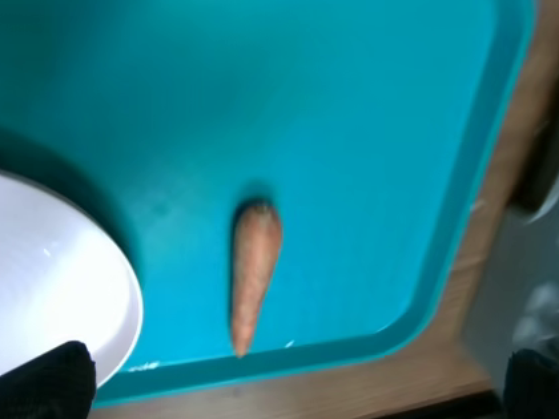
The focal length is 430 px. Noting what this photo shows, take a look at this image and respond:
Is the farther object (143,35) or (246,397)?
(246,397)

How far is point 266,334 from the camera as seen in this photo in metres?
0.326

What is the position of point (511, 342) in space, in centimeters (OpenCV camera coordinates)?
(18.7, 10.7, 33.5)

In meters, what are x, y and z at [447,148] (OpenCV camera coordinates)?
(0.110, -0.040, 0.277)

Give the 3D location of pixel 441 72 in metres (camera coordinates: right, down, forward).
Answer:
(0.095, -0.080, 0.248)

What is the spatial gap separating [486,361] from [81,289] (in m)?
0.324

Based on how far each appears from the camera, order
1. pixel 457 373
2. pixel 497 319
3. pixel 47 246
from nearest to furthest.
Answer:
pixel 47 246
pixel 497 319
pixel 457 373

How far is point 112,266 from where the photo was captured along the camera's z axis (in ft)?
0.816

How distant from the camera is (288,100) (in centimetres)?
23.5

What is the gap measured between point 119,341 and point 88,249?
0.227 feet

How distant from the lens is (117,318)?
26.9cm

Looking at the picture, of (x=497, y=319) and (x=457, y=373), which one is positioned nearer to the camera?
(x=497, y=319)

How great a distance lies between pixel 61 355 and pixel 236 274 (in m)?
0.180

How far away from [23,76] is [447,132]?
234mm

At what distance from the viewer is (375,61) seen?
235 millimetres

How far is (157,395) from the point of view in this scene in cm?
31.4

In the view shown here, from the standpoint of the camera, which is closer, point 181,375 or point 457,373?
point 181,375

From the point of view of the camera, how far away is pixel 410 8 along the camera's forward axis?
0.224 metres

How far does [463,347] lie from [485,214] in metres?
0.150

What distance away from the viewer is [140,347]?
0.993 feet

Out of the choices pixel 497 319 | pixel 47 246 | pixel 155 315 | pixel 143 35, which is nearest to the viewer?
pixel 143 35

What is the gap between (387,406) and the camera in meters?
0.426

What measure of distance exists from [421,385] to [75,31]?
1.344 feet
